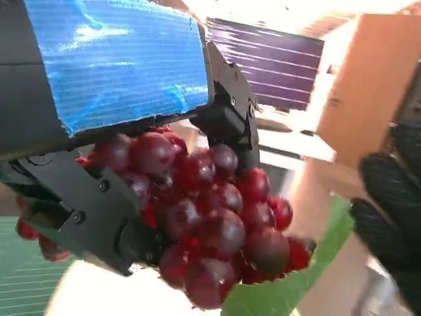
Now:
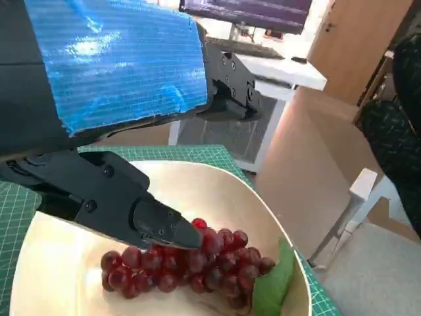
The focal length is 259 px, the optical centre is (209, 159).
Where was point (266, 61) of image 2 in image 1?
[275, 133]
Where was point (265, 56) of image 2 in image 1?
[275, 129]
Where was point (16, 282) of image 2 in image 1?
out of view
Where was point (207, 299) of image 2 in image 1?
out of view
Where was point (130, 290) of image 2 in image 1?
out of view
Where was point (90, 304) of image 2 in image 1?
out of view
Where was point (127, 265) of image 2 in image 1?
out of view
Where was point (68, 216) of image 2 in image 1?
on the gripper
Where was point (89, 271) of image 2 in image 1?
out of view
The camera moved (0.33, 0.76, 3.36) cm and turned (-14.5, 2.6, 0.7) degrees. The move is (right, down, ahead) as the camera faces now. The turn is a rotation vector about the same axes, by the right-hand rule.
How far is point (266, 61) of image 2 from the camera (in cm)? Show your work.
Match in image 1: (275, 133)
Lens distortion: small
Without the rotation = (275, 133) rotated by (14.5, -2.6, -0.7) degrees = (265, 63)
Parallax in y = 63 - 61 = 2 px, too small to triangulate
Depth by eye ≈ 126.8 cm
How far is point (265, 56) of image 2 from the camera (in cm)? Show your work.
Match in image 1: (275, 129)
Lens distortion: small
Without the rotation = (275, 129) rotated by (14.5, -2.6, -0.7) degrees = (266, 59)
Parallax in y = 59 - 56 = 3 px, too small to triangulate
Depth by eye ≈ 132.9 cm
